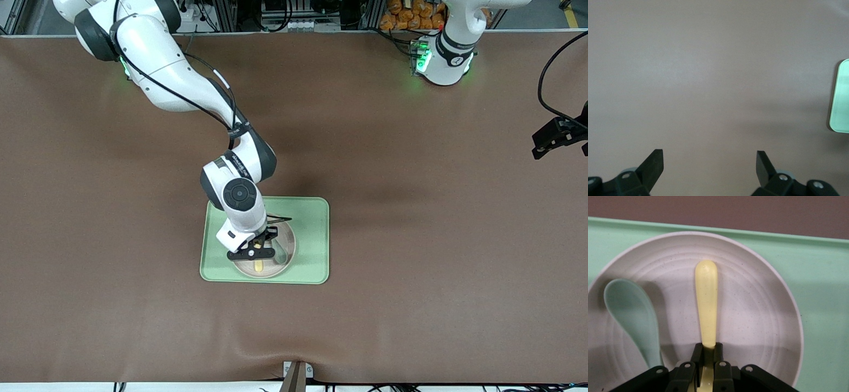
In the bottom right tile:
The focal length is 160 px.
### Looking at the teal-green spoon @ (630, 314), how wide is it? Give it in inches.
About 1.3 inches, judging by the image.

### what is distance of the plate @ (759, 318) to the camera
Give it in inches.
It's roughly 6.3 inches from the lens.

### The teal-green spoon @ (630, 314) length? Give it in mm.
That's around 73 millimeters.

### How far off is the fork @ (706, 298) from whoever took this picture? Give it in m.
Its depth is about 0.141 meters.

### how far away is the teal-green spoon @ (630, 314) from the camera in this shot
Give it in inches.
I'd estimate 5.6 inches.

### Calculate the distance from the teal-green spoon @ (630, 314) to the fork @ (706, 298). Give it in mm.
Around 71 millimeters.

